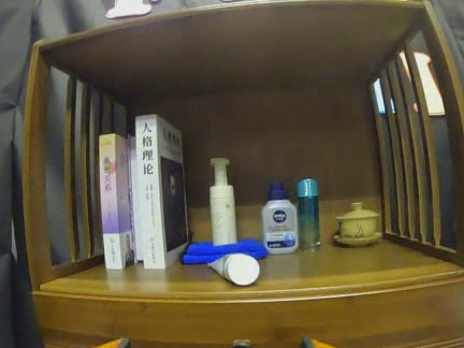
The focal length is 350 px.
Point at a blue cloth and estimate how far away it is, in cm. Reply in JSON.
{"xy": [202, 251], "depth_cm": 55.9}
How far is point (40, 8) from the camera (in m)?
1.003
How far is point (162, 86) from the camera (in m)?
0.656
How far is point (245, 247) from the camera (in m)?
0.563
